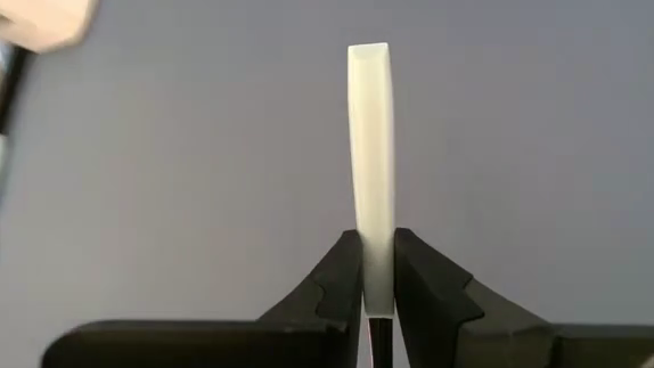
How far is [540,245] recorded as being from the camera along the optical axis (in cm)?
15.4

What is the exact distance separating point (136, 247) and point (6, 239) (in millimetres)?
219

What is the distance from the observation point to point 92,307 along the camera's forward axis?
29.5cm

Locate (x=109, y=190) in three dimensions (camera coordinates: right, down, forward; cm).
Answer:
(-18.7, 0.6, 32.4)

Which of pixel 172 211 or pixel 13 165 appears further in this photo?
pixel 13 165

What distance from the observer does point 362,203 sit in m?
0.10

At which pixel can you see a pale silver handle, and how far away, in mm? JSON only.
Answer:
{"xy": [369, 155], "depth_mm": 99}

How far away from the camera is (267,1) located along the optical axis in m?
0.28

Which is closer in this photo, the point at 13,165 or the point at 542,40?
the point at 542,40

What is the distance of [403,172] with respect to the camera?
193 mm

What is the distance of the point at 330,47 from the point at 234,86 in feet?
0.27

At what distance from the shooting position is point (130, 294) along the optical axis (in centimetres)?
27.7

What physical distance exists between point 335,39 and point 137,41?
0.24 meters

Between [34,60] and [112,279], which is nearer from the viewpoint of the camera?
[112,279]

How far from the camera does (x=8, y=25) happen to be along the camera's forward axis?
426 mm

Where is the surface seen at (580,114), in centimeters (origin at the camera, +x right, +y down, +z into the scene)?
(11.3, -3.1, 15.8)

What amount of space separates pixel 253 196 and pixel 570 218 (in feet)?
0.57

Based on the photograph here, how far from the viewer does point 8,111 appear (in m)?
0.47
